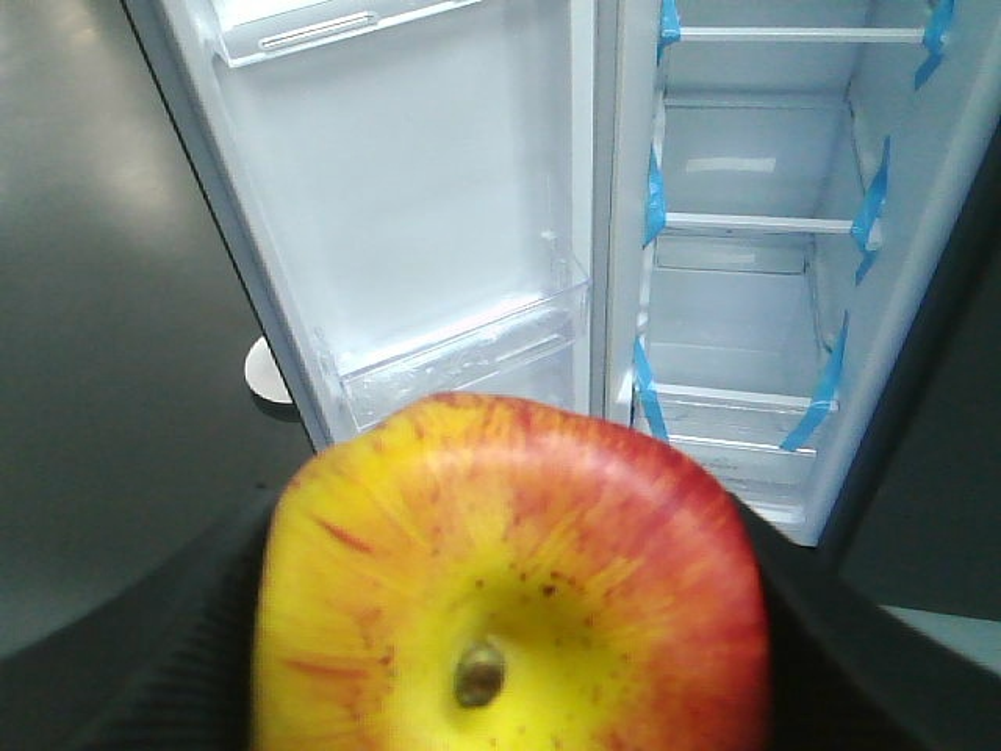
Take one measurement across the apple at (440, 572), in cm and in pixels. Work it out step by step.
Actual size ≈ 5.7 cm
Opposite edges: (263, 572), (757, 572)
Apparent size = 757 - 263 = 494 px
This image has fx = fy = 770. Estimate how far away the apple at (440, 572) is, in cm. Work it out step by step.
Depth = focal length · actual size / apparent size = 770 · 5.7 / 494 = 8.9 cm
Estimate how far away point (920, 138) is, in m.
0.884
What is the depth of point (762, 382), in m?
1.446
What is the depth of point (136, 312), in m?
2.002
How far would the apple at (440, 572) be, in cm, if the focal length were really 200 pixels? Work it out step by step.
Depth = focal length · actual size / apparent size = 200 · 5.7 / 494 = 2.3 cm
